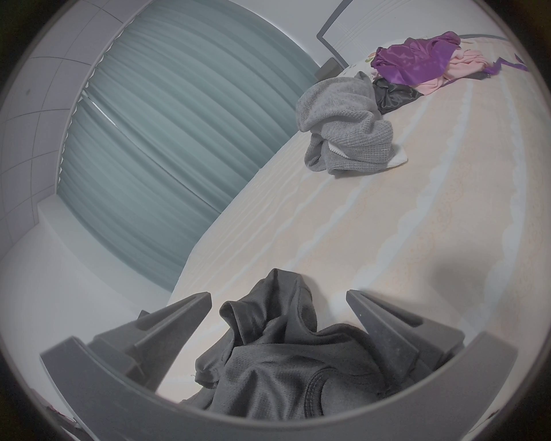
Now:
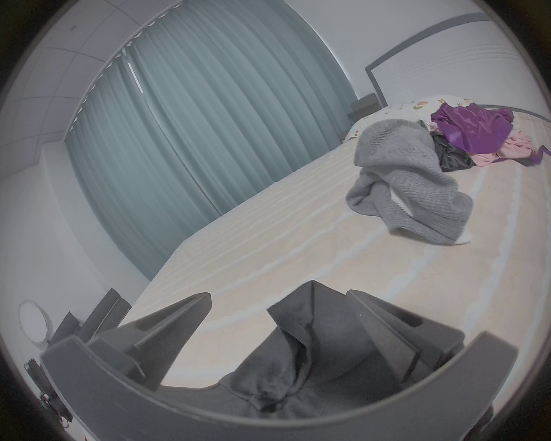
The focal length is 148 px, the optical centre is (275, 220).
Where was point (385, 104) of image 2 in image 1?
[346, 65]
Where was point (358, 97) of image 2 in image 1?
[319, 65]
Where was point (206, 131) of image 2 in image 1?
[185, 142]
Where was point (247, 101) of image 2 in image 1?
[215, 102]
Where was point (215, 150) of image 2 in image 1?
[199, 156]
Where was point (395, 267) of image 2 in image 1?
[336, 202]
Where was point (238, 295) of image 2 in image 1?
[233, 264]
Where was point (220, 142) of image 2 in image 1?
[201, 147]
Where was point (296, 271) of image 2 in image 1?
[270, 230]
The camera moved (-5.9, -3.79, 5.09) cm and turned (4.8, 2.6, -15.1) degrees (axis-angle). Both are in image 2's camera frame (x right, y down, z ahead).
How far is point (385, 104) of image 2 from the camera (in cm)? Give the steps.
Same point in image 1: (346, 65)
Lens distortion: too large to triangulate
Depth ~ 76.1 cm
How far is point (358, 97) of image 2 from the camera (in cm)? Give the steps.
Same point in image 1: (319, 65)
Lens distortion: too large to triangulate
Depth ~ 100.3 cm
